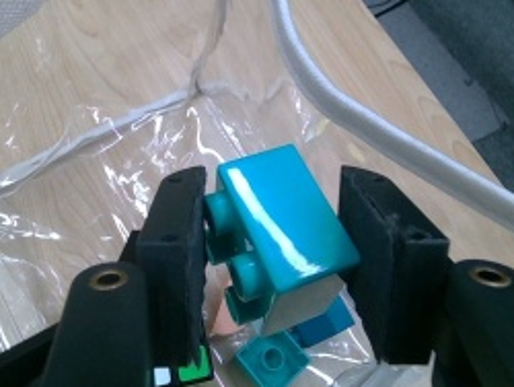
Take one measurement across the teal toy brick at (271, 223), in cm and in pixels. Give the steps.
True size ≈ 3.8 cm
Opposite edges: (246, 157), (307, 317)
Apparent size = √((307 - 246)² + (317 - 157)²) = 171 px
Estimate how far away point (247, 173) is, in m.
0.10
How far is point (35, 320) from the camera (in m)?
0.26
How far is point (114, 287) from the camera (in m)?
0.07
